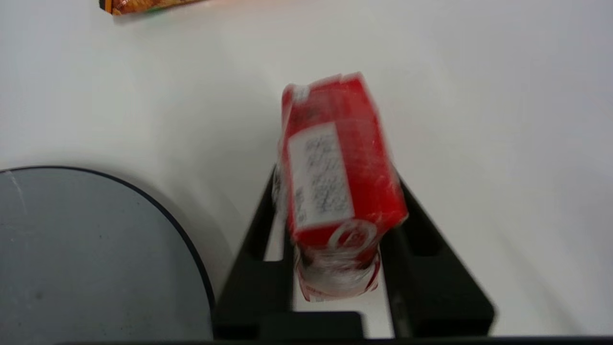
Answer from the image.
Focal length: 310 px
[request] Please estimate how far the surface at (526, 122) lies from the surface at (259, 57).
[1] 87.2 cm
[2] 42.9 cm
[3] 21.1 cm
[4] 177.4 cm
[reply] [3]
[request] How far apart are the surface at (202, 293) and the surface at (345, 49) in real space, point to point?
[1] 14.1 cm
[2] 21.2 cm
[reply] [2]
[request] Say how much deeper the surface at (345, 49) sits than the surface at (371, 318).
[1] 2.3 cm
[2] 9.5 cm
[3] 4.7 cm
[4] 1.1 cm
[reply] [2]
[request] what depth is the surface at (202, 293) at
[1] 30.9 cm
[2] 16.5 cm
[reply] [2]
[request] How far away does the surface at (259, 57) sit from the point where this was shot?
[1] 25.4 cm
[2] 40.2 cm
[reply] [1]
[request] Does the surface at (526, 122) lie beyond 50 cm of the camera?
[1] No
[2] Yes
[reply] [1]
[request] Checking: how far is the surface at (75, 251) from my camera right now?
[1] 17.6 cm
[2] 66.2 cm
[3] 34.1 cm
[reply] [1]
